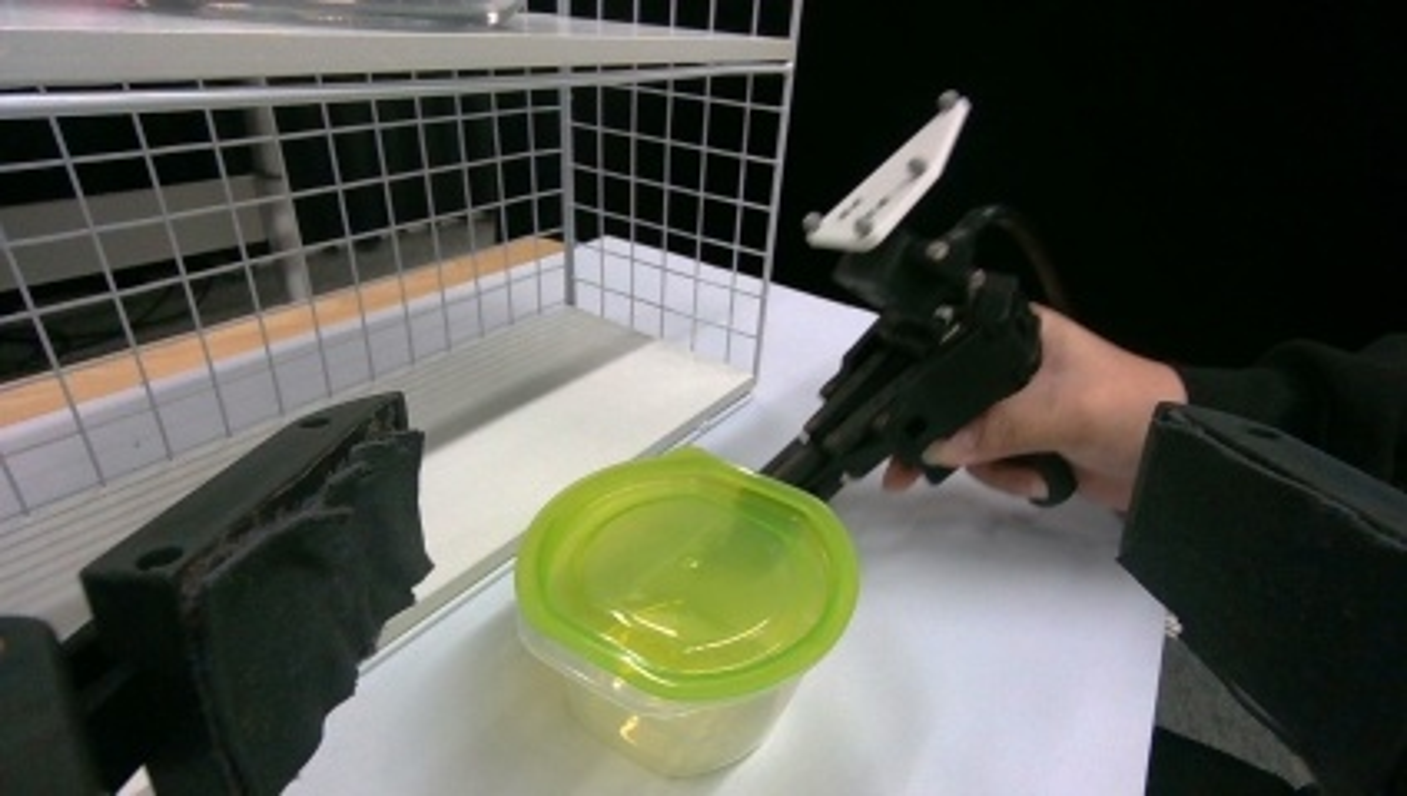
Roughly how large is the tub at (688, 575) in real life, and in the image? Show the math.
Actual span ~ 10.0 cm
Opposite edges: (581, 715), (764, 479)
Span in pixels = sqrt((764 - 581)**2 + (715 - 479)**2) = 299 px
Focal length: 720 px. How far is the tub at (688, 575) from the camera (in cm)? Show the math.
Depth = focal length * actual span / span in pixels = 720 * 10.0 / 299 = 24.1 cm
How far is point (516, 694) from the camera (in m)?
0.250
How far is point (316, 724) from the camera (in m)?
0.070
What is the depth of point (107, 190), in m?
1.399
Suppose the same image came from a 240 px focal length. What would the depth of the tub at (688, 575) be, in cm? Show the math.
Depth = focal length * actual span / span in pixels = 240 * 10.0 / 299 = 8.0 cm
